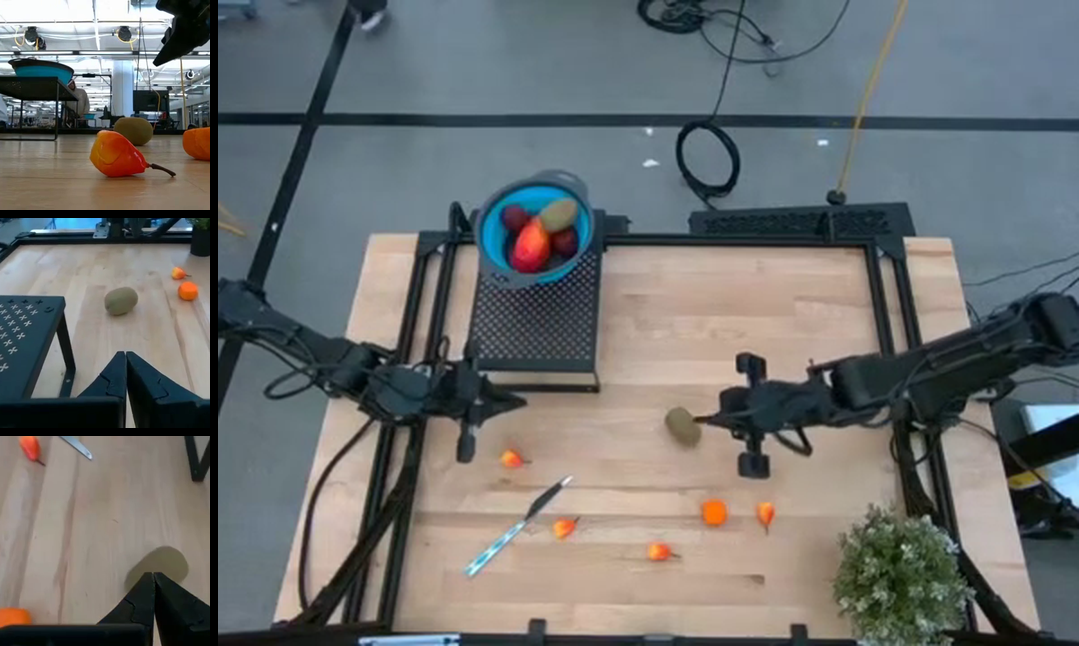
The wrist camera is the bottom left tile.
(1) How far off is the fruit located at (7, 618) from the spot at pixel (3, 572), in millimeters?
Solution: 67 millimeters
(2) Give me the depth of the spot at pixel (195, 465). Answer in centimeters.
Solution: 31 centimeters
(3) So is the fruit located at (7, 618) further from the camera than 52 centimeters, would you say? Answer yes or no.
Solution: no
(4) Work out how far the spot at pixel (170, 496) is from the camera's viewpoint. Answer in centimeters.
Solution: 30 centimeters
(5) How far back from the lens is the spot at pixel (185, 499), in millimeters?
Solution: 292 millimeters
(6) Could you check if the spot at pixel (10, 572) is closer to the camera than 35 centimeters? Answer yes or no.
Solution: yes
